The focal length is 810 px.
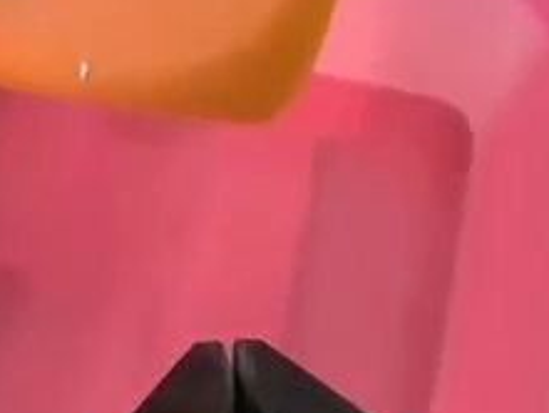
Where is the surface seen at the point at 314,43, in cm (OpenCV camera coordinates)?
(0.5, -2.4, 12.4)

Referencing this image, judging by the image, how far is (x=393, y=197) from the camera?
0.265 meters

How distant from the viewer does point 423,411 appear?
0.234 meters

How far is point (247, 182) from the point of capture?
262 millimetres

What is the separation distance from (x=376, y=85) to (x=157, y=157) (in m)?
0.079

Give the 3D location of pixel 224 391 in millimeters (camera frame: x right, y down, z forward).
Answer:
(-6, 20, 87)

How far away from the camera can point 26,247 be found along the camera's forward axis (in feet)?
0.802

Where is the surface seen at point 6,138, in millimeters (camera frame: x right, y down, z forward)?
(-90, -23, 260)

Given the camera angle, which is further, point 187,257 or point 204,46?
point 187,257

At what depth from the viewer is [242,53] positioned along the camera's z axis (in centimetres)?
11.8

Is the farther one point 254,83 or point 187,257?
point 187,257

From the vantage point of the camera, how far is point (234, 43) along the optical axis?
0.117 meters

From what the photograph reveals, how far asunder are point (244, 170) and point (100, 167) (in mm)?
47

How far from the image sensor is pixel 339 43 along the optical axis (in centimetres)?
28.5

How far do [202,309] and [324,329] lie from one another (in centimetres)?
3.7

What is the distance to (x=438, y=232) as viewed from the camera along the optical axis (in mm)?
261

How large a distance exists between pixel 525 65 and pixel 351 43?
0.185 ft

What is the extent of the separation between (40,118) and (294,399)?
0.203 meters

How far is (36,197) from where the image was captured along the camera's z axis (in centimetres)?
25.2
